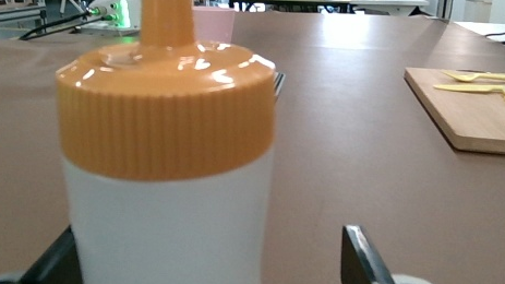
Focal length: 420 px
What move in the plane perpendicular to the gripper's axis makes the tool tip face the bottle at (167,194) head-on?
1 centimeter left and 4 centimeters up.
